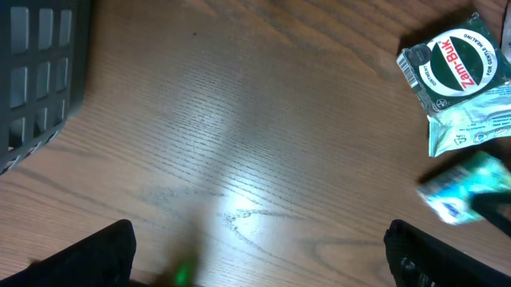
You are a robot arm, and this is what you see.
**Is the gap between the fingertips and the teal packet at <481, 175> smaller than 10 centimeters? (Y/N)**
N

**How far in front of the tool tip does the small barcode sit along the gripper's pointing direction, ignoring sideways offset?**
around 16.9 centimeters

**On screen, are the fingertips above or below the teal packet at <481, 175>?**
below

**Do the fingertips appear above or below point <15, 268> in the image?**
above

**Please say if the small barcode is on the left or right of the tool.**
right

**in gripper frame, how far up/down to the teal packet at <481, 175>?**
down 7.0 centimeters

